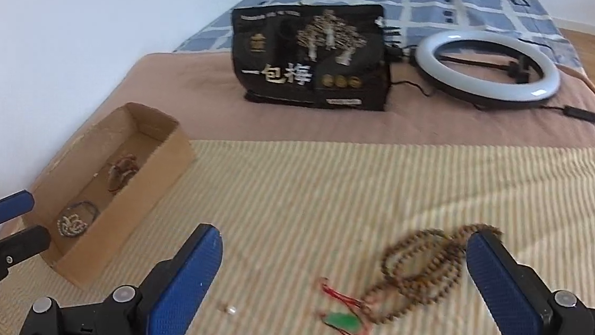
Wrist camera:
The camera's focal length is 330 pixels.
<question>How broad is the black snack bag located at (307,55)? Roughly is fine. Say it as you would aloud.</question>
<answer>one hundred forty-six millimetres</answer>
<question>how far away is the cardboard box located at (145,132) from the camera in this shot
Roughly is fine. Say it as you would aloud.</question>
<answer>four hundred sixty-six millimetres</answer>
<question>What depth does the camera see the black snack bag located at (307,55) at? Roughly is fine. Say it as you would aloud.</question>
<answer>four hundred fifty millimetres</answer>
